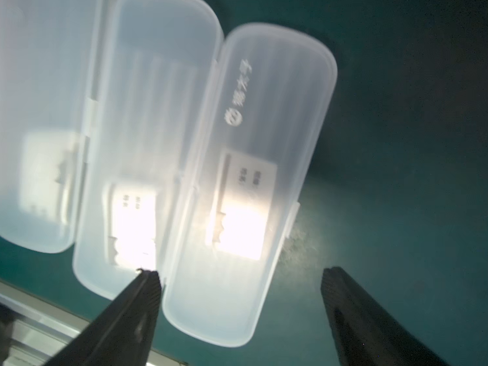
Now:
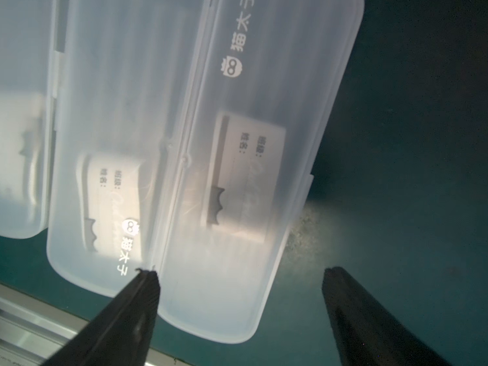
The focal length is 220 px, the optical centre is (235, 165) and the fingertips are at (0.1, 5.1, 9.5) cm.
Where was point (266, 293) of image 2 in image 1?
[261, 302]
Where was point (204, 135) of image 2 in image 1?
[210, 169]
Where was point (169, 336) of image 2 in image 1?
[175, 340]
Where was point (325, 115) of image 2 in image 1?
[308, 155]
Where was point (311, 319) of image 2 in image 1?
[302, 326]
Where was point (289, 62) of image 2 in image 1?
[279, 114]
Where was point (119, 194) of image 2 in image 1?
[138, 216]
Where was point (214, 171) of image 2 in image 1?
[217, 199]
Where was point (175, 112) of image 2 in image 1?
[187, 150]
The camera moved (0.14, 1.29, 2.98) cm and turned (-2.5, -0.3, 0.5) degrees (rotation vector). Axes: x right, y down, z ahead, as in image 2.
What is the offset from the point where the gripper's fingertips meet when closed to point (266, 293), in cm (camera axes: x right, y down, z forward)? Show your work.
In image 1: (261, 302)
Lens distortion: small
Corrected for the turn = (261, 302) rotated by (2.5, 0.3, -0.5) degrees = (263, 289)
Parallax in y = 289 - 293 = -4 px, too small to triangulate
Depth by eye ~ 15.6 cm
Right of the camera ~ 2.2 cm
Down from the camera ~ 8.5 cm
Offset = (right, down, depth) - fingertips = (2.2, 8.5, 15.6) - (0.1, 5.1, 9.5) = (2.1, 3.4, 6.1) cm
Between the fingers? no
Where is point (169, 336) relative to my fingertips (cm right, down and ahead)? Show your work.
In image 1: (175, 340)
Lens distortion: small
Corrected for the turn = (175, 340) rotated by (2.5, 0.3, -0.5) degrees = (180, 325)
Parallax in x = 180 - 169 = 11 px
Pixels from centre = 180 - 235 = -55 px
Depth = (focal length * move right - pixels from centre * move ahead) / parallax = (220 * 0.14 - (-55) * 2.98) / 11 = (30.8 - (-163.9)) / 11 = 194.7 / 11 = 17.7 cm
Right of the camera ~ -5.3 cm
Down from the camera ~ 12.9 cm
Offset = (right, down, depth) - fingertips = (-5.3, 12.9, 17.7) - (0.1, 5.1, 9.5) = (-5.4, 7.8, 8.2) cm
Between the fingers? no
